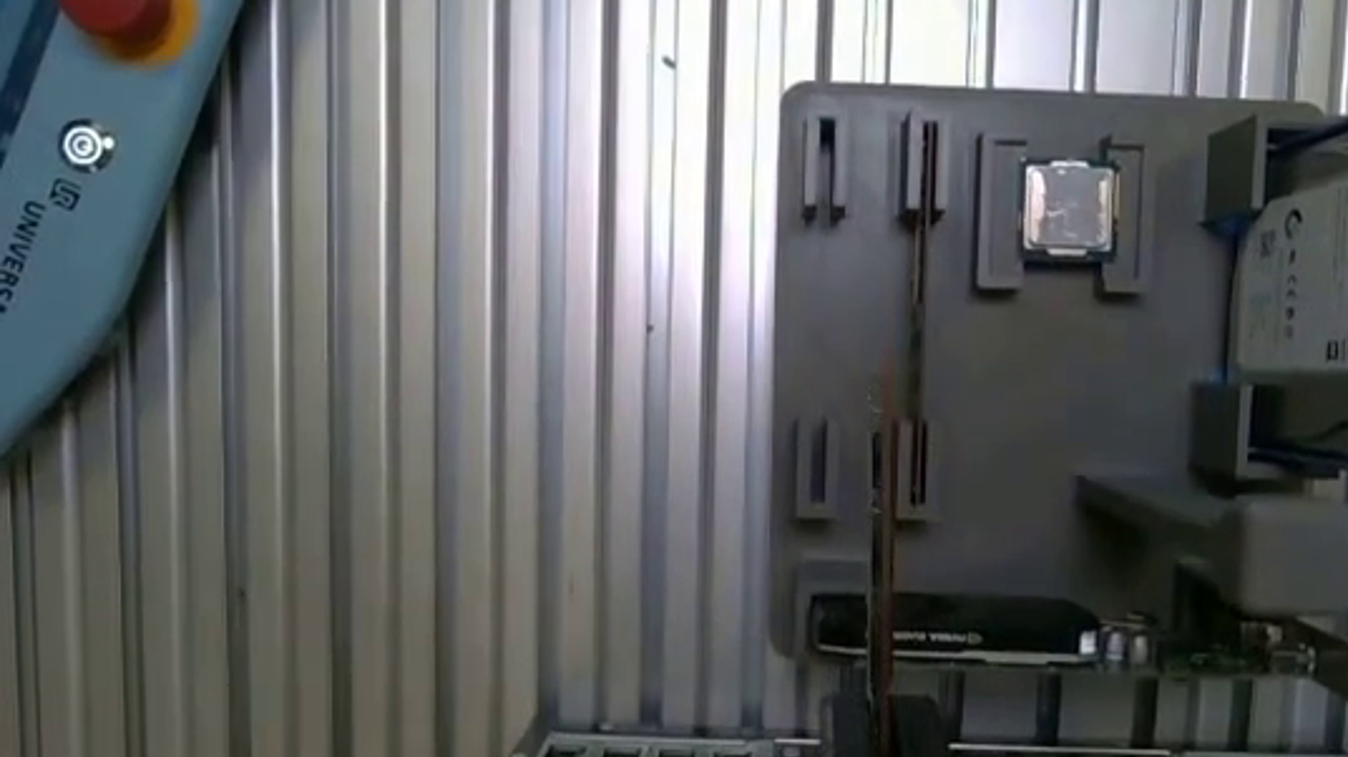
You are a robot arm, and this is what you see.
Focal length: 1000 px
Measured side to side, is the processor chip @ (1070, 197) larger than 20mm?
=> Yes
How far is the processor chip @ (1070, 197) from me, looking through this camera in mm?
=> The depth is 356mm.
